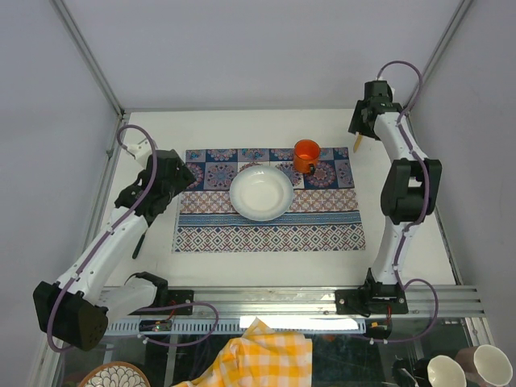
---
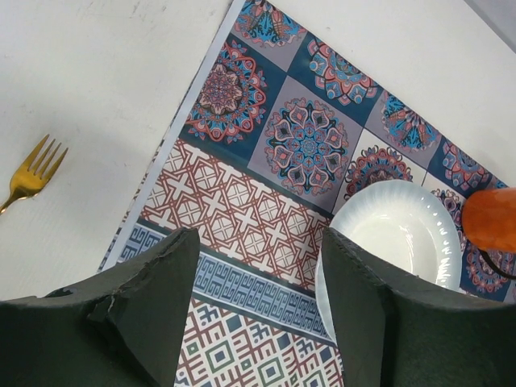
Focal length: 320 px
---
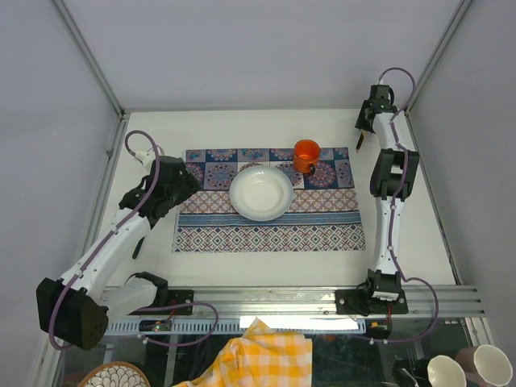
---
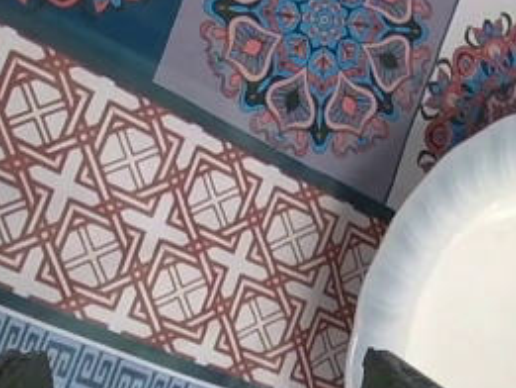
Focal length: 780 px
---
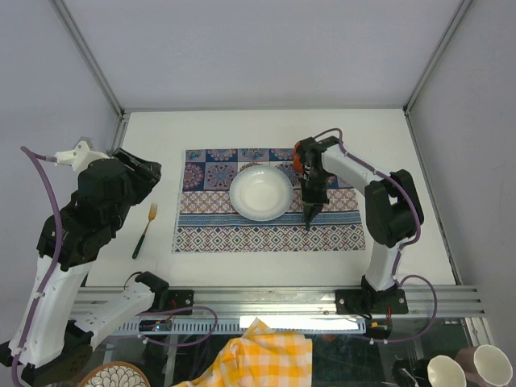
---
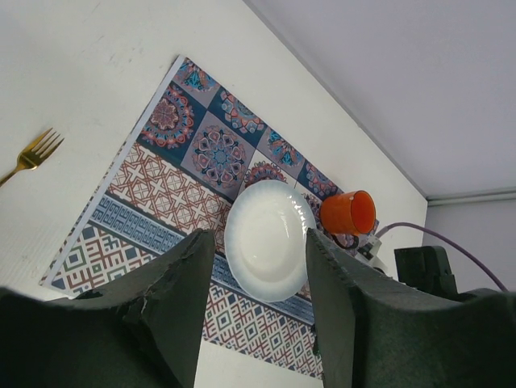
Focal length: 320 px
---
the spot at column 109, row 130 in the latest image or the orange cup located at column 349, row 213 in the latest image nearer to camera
the spot at column 109, row 130 in the latest image
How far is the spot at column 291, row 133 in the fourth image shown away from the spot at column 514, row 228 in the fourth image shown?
12 centimetres
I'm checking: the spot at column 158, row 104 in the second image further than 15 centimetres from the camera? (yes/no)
yes
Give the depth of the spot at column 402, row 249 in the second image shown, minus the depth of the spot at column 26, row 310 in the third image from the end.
12 centimetres
